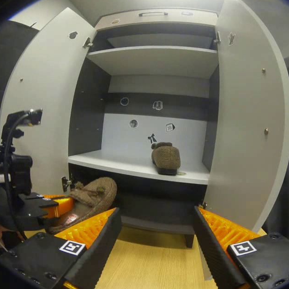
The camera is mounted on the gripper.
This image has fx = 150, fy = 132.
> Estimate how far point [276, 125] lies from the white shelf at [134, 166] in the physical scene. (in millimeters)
Just about 404 mm.
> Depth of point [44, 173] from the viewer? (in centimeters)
Roughly 35.0 cm.
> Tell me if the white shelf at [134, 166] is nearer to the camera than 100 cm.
Yes
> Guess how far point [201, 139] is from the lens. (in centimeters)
Roughly 62.6 cm from the viewpoint.
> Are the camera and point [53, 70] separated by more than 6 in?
Yes
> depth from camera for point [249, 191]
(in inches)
It's 6.1 in away.
